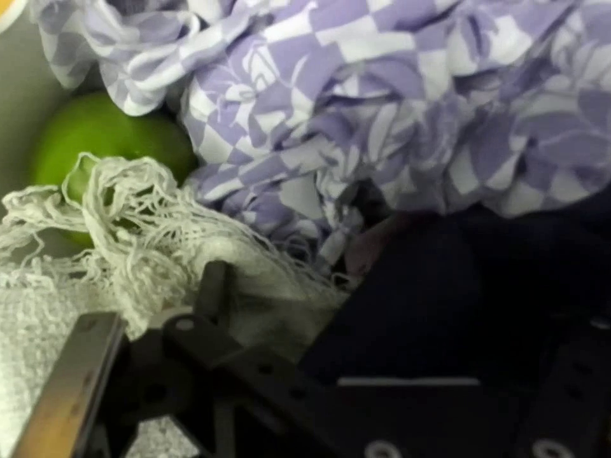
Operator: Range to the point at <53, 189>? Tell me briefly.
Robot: Estimated at 16.2 cm.
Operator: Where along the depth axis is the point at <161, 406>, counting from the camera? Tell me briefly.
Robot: Depth: 9.6 cm.
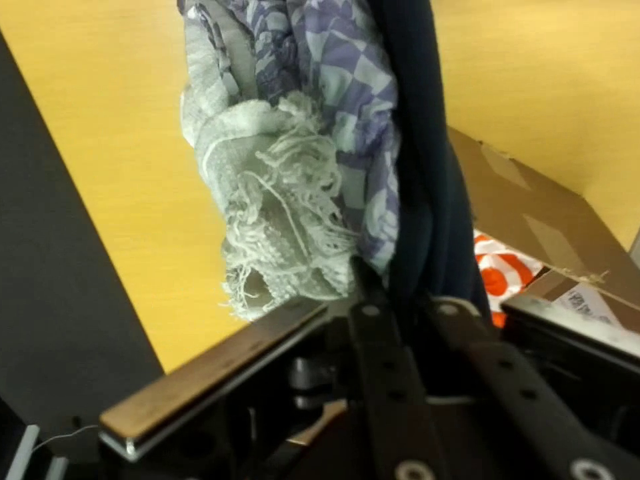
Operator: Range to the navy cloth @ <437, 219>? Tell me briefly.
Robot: Estimated at 14.7 cm.
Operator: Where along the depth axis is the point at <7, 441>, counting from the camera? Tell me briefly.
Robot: Depth: 257.8 cm.
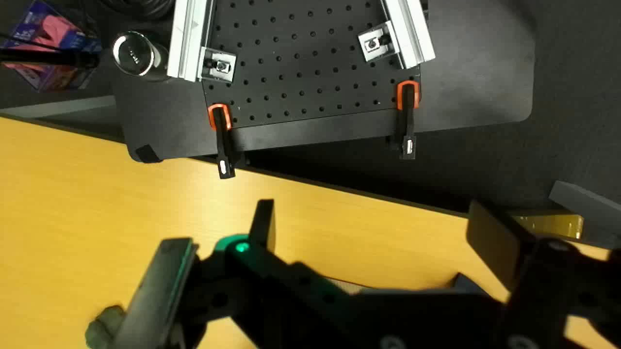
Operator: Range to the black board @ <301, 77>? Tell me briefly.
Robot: Estimated at 54.5 cm.
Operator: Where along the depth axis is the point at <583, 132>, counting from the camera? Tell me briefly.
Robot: Depth: 138.9 cm.
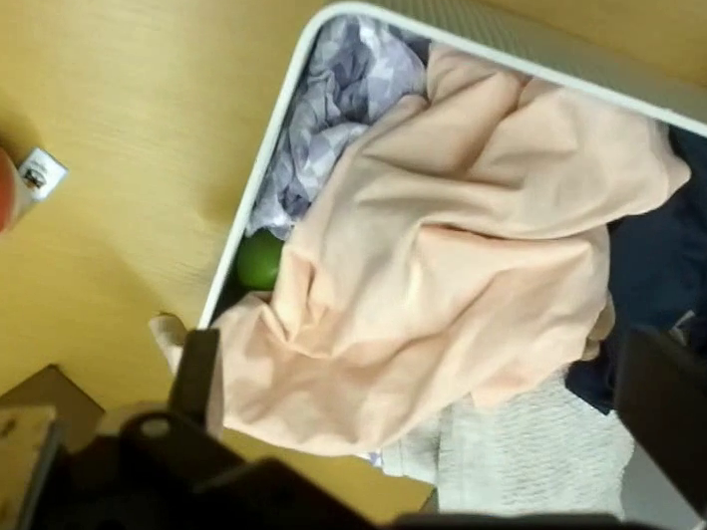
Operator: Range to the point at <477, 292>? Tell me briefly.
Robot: Estimated at 48.4 cm.
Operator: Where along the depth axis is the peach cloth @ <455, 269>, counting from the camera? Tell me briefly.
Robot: Depth: 47.0 cm.
